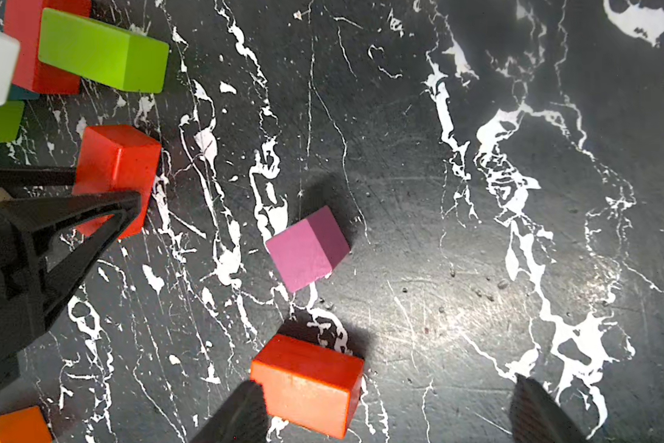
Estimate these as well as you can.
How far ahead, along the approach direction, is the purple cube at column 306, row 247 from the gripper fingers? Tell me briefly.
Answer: About 11.2 cm along the axis.
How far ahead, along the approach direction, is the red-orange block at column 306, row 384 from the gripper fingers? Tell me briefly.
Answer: About 8.8 cm along the axis.
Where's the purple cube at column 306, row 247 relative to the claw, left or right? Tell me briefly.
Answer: For the purple cube at column 306, row 247, it's left.
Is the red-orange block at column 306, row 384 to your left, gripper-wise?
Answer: Yep.
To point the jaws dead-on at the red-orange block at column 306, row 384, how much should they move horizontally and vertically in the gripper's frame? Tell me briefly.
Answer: It's 5.3 cm to the left and 11.0 cm down.
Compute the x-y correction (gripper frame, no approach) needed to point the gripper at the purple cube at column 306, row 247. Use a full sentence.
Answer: Move the gripper 5.1 cm to the left and 4.2 cm down.
